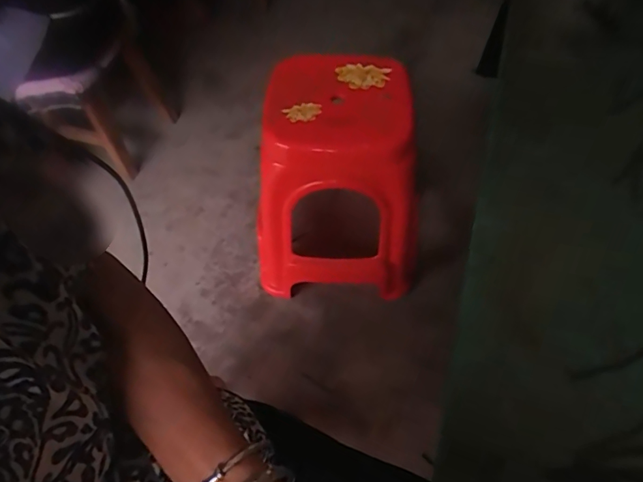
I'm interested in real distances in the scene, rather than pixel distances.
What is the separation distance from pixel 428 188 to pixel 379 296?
0.352 meters

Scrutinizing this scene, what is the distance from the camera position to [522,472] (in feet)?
1.299

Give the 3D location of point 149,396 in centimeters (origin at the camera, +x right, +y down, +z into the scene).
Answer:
(-11.3, 10.2, 30.2)

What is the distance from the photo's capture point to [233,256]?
1.221m

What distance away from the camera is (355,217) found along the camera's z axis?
3.747 feet

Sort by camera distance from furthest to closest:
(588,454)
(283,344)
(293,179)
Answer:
(283,344) > (293,179) > (588,454)

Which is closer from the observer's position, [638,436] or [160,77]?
[638,436]

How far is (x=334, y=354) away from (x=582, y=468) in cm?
67.9

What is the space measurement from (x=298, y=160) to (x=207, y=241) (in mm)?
538

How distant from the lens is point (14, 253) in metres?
0.241

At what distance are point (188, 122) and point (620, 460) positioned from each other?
152.6cm

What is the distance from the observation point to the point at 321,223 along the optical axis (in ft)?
3.999

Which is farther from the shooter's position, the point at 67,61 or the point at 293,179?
the point at 67,61

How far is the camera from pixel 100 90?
1488 millimetres

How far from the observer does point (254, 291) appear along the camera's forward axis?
1.161m

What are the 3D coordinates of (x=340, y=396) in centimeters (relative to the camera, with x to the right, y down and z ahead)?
(4.0, 33.8, 100.0)

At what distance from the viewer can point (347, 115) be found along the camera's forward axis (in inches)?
34.08

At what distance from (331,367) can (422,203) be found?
53.6 cm

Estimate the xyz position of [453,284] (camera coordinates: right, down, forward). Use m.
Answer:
(0.310, 0.103, 1.080)

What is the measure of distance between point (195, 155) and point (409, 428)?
1039 mm

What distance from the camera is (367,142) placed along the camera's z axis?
79.2 cm

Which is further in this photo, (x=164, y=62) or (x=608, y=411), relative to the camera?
(x=164, y=62)

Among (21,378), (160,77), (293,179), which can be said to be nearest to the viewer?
(21,378)
